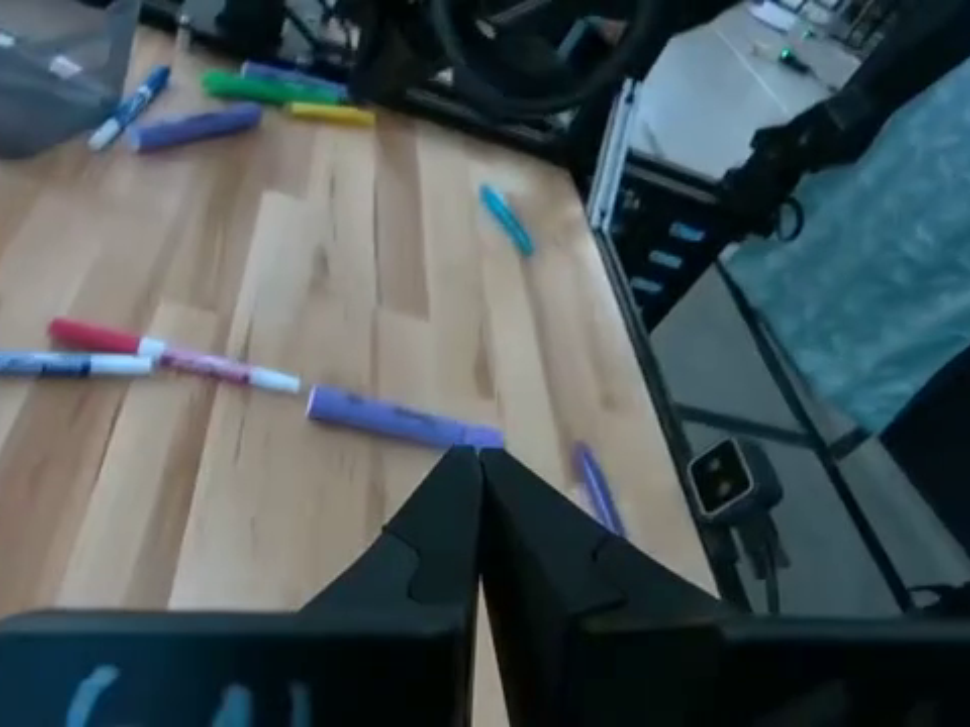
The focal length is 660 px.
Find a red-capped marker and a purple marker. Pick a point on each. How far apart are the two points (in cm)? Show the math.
Red-capped marker: pixel (79, 334), depth ≈ 34.8 cm
Purple marker: pixel (338, 406), depth ≈ 37.3 cm
Offset across the image ≈ 14.1 cm
Depth offset = 37.3 - 34.8 = 2.5 cm
Straight-line distance = sqrt(offset across the image^2 + depth offset^2) = sqrt(14.1^2 + 2.5^2) = 14.3 cm
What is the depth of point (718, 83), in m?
4.02
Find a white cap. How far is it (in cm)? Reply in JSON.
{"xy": [267, 380], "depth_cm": 37.7}
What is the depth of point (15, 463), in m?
0.30
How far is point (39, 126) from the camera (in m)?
0.44
